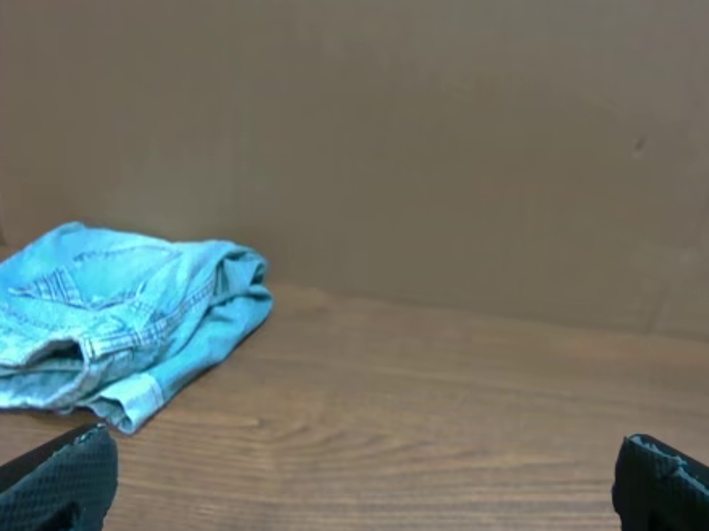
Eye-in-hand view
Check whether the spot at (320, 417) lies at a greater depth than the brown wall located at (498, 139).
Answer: no
